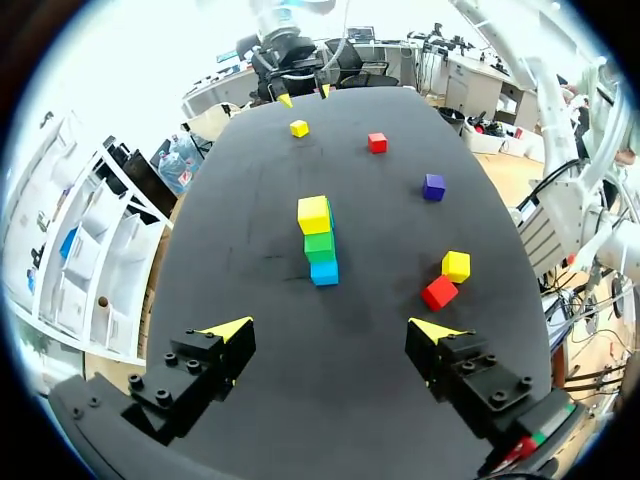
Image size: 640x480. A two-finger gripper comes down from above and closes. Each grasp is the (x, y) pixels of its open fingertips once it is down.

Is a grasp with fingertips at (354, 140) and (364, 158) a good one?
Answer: No

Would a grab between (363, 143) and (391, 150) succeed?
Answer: Yes

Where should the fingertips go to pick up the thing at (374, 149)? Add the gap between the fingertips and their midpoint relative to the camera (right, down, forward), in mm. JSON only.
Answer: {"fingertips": [[365, 148], [388, 145]], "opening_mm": 52, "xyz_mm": [97, -199, 389]}

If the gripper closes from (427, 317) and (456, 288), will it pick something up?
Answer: Yes

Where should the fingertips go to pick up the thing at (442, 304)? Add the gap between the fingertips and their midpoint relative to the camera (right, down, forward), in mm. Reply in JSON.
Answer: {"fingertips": [[425, 272], [449, 319]], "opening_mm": 70, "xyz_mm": [135, 64, 233]}

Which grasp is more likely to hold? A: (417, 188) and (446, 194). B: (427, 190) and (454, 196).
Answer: A

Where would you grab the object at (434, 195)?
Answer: [[417, 189], [446, 193]]

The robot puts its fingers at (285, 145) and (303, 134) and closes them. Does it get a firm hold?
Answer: No

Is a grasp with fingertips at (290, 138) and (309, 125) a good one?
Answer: Yes

